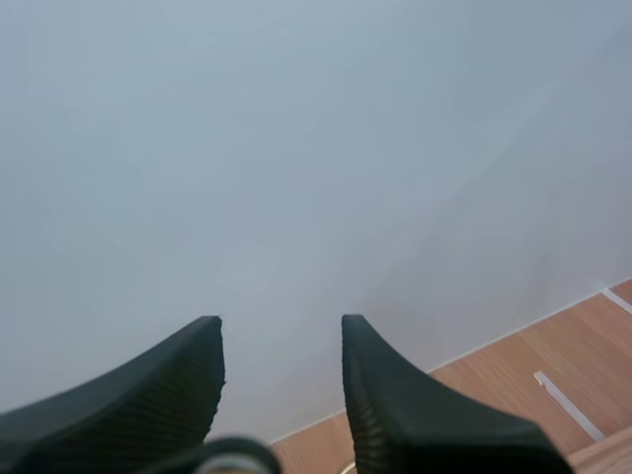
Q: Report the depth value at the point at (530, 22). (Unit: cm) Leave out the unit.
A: 26.5
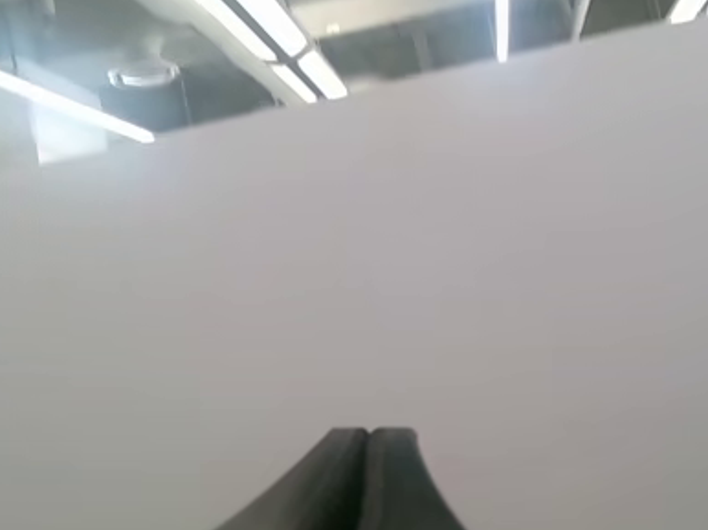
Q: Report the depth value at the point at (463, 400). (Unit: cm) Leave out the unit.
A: 34.8
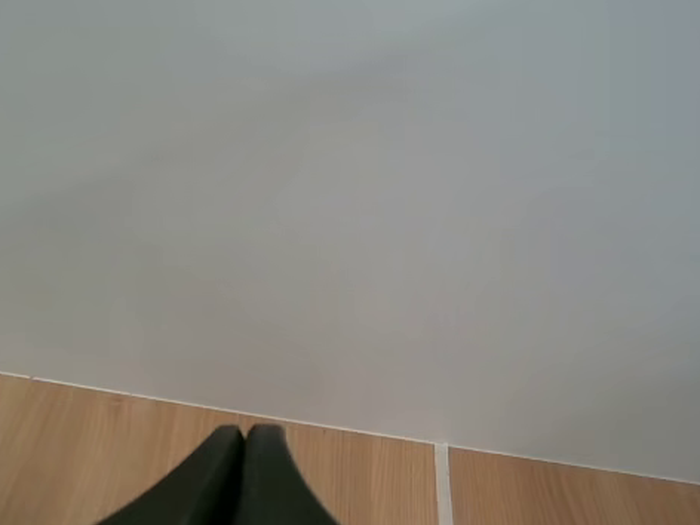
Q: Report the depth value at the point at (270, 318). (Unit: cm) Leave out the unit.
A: 37.7
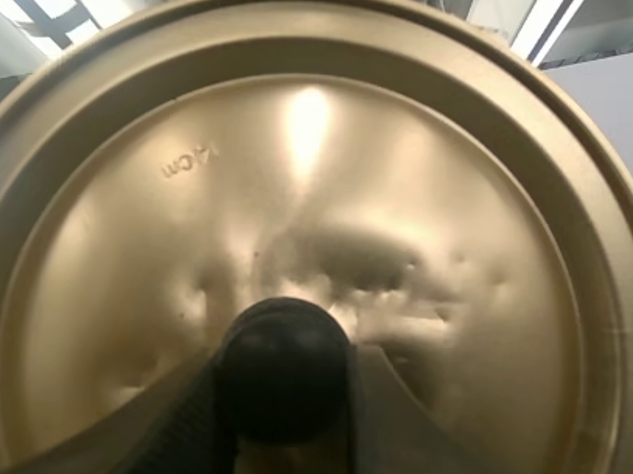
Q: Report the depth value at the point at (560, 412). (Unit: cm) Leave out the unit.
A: 14.4
